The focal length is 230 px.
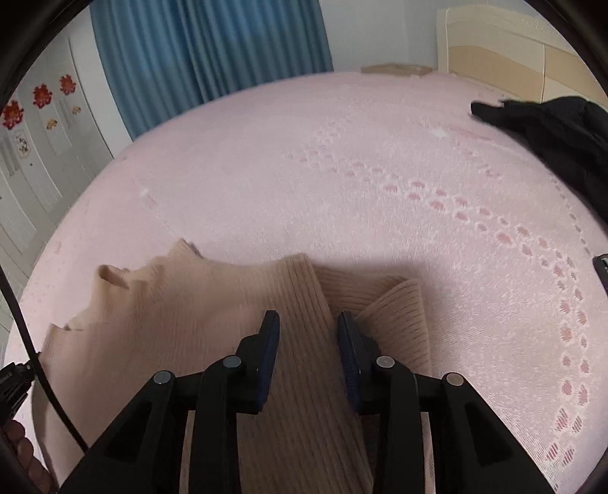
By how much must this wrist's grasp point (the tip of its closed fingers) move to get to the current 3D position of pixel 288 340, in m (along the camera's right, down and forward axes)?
(-0.012, 0.007, -0.008)

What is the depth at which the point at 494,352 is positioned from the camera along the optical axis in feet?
0.332

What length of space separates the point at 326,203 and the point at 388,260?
85 mm

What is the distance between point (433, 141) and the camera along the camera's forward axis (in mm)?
277

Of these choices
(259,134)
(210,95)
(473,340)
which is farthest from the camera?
(210,95)

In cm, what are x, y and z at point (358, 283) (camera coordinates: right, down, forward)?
(3.1, 1.5, 14.4)

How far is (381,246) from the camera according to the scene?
170mm

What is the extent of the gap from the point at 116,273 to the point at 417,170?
355 mm

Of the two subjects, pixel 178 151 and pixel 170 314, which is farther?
pixel 178 151

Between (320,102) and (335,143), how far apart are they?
0.301 m

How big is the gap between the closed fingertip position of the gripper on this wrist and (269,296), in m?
0.032

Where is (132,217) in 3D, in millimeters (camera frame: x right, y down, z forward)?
(-278, -66, 294)

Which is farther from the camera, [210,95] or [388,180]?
[210,95]

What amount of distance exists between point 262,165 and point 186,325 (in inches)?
9.03

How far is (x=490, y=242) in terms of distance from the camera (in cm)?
15.2

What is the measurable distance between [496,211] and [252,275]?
231 millimetres

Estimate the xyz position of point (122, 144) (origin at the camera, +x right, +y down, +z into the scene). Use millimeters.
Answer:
(-1793, -1105, 1542)

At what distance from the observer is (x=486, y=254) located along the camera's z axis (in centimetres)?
14.7

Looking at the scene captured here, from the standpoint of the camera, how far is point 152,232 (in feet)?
0.804

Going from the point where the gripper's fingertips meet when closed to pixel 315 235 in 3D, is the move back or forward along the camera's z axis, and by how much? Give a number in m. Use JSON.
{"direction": "forward", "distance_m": 0.060}

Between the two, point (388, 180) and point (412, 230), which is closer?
point (412, 230)

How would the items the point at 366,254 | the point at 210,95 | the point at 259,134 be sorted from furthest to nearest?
1. the point at 210,95
2. the point at 259,134
3. the point at 366,254

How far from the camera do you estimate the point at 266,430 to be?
0.092 meters

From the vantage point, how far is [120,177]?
496 millimetres

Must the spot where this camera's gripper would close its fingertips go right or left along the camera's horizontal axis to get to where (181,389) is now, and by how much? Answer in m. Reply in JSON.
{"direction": "left", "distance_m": 0.046}

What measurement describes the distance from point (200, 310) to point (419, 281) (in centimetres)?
15.1

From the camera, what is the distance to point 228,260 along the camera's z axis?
18.4 cm
